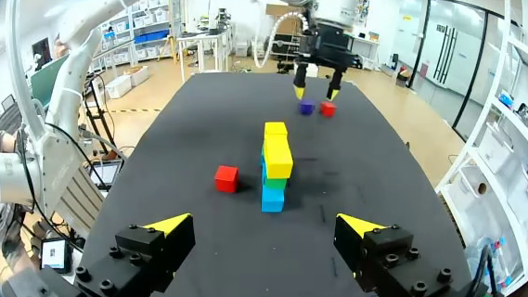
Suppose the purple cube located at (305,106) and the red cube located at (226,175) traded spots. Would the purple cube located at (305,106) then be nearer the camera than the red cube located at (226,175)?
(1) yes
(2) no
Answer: 1
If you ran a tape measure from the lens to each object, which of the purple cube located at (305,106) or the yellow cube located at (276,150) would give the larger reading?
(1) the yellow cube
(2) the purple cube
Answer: 2
